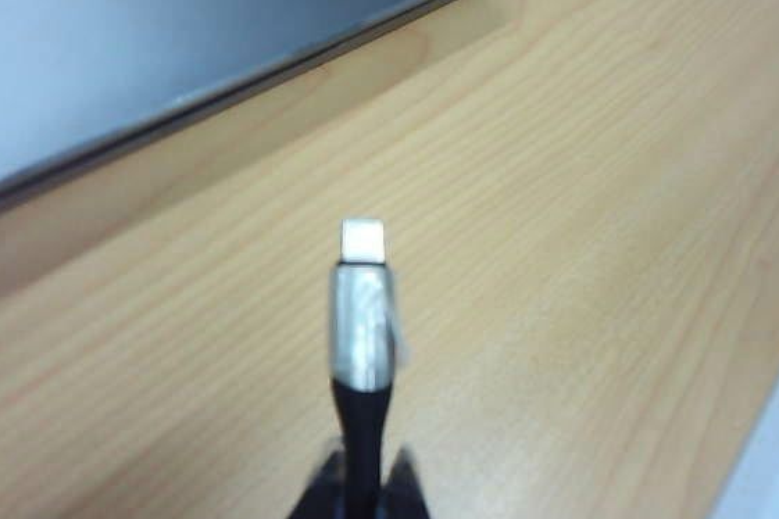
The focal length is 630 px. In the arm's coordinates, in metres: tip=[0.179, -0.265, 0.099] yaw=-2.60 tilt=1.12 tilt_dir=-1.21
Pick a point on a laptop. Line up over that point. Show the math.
Laptop: pixel (140, 7)
Going straight down, the gripper lands at: (366, 473)
Error right in the image ≈ -0.063 m
Error up in the image ≈ 0.128 m
Image right, in the arm's axes = (cos(yaw), sin(yaw)) = (cos(-2.60), sin(-2.60)) = (-0.857, -0.516)
Image up, in the arm's axes = (-sin(yaw), cos(yaw)) = (0.516, -0.857)
Move = error right × image right + error up × image up = -0.063 × (-0.857, -0.516) + 0.128 × (0.516, -0.857) = (0.120, -0.077) m
Target = tip + move = (0.179, -0.265) + (0.120, -0.077) = (0.299, -0.342) m
Length of the move = √(0.120² + (-0.077)²) = 0.143 m
Already lined up (within 0.02 m)? 0.143 ≥ 0.02, so no
